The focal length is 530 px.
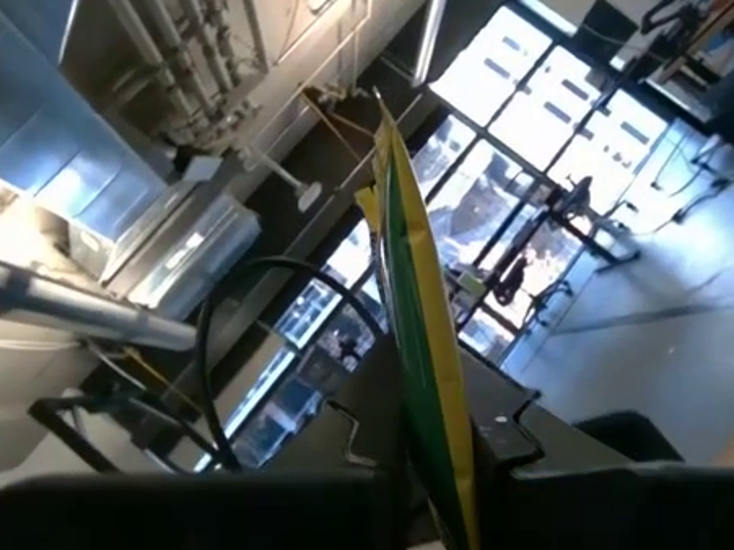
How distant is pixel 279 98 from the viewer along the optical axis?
333.1 cm

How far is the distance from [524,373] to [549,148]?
186.8 centimetres

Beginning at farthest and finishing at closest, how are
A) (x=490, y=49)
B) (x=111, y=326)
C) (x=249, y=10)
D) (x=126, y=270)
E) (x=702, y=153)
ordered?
(x=490, y=49) → (x=702, y=153) → (x=126, y=270) → (x=111, y=326) → (x=249, y=10)

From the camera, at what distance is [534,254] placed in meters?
4.31

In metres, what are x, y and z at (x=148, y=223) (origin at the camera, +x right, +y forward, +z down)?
(-1.347, 3.287, -0.318)

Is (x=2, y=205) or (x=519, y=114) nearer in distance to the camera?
(x=2, y=205)

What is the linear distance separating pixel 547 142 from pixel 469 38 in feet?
3.51

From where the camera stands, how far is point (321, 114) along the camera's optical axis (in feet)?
13.16

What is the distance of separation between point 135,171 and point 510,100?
308.3 cm

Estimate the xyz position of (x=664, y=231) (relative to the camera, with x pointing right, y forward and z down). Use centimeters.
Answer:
(224.5, 395.5, -32.6)

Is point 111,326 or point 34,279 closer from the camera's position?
point 34,279

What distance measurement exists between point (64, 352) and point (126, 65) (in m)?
2.04

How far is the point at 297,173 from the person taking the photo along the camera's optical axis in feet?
14.72

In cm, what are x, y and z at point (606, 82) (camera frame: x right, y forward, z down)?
(190.0, 417.0, -153.1)

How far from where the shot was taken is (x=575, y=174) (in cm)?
423.4

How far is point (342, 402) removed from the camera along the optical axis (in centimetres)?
7.5

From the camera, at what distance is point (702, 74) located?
3.40 metres

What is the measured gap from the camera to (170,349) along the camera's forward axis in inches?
154.72

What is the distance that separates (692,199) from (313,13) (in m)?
2.92

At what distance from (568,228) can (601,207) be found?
300 millimetres

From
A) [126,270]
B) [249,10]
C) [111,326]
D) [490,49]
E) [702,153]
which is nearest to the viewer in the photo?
[249,10]

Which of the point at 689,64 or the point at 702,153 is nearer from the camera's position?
the point at 689,64

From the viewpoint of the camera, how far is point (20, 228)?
255.6cm
